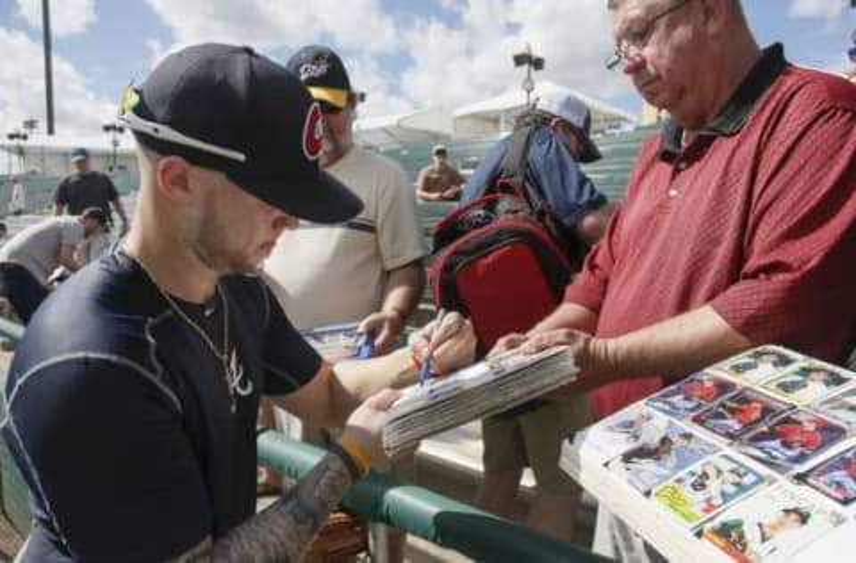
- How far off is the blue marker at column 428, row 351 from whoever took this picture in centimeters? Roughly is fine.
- 138 cm from the camera.
